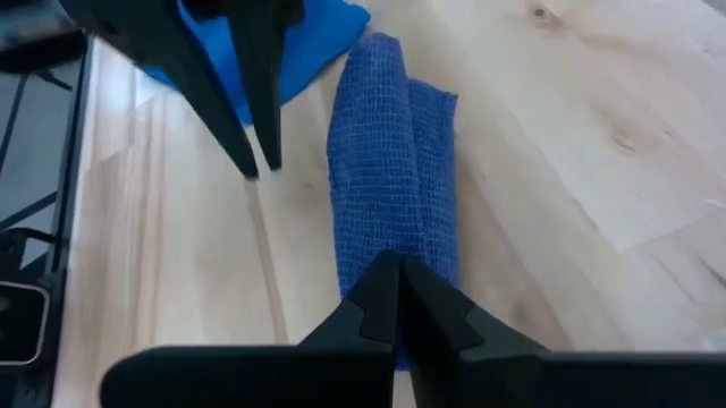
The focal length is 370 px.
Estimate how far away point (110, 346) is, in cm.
19.1
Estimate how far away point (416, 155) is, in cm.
12.4
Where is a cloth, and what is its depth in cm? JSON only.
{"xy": [391, 170], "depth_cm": 11.6}
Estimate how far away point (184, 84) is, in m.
0.132
